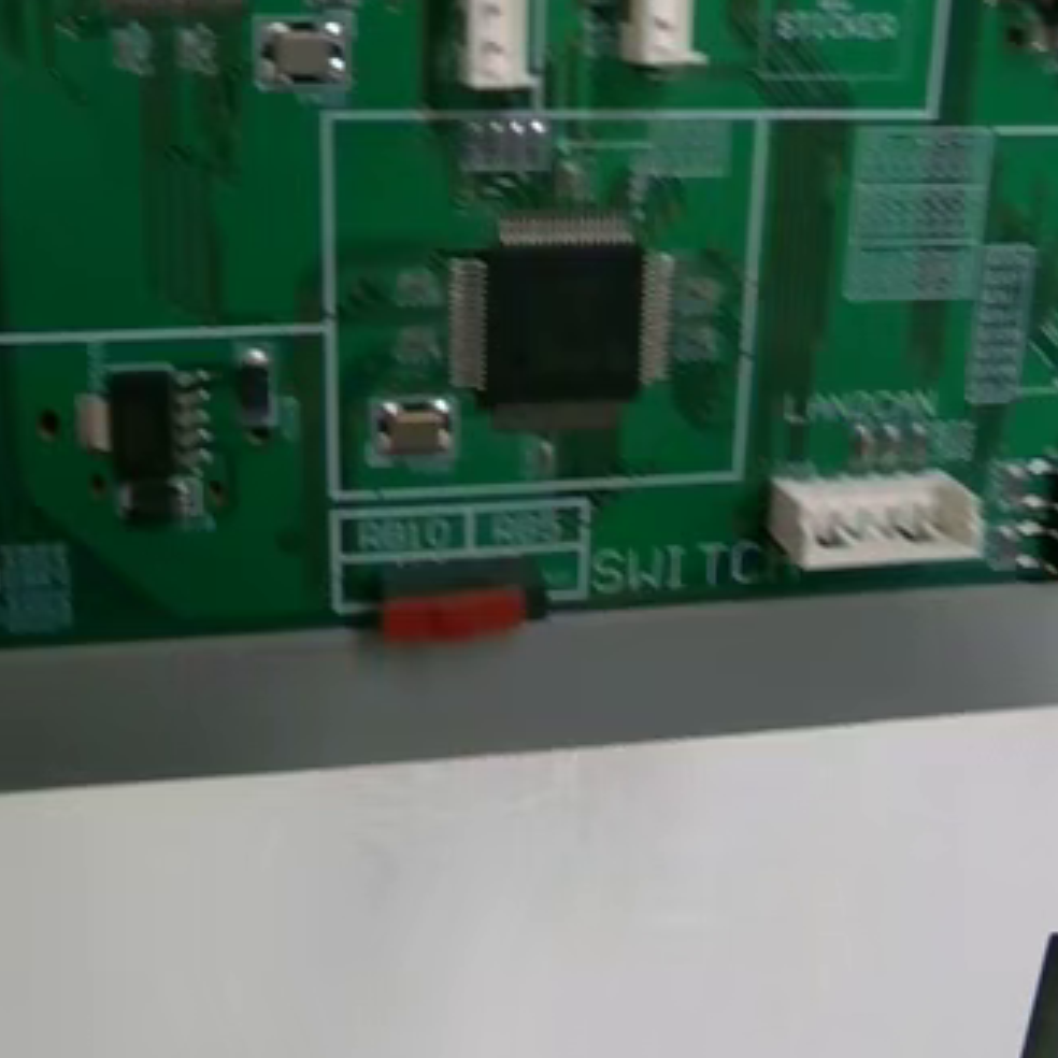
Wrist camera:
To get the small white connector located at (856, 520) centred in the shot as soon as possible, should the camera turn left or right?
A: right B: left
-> A
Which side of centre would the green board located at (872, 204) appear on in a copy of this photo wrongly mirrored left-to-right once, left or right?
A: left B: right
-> A
